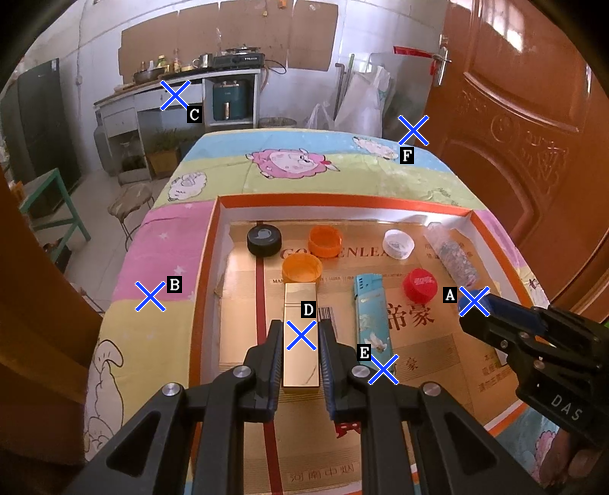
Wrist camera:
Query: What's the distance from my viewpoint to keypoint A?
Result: 4.9 in
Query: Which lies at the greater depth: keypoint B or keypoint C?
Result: Keypoint C
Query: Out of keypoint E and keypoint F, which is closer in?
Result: Keypoint E
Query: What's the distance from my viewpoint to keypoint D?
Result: 4.4 in
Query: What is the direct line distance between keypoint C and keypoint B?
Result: 59.1 in
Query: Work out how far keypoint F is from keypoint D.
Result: 59.2 in
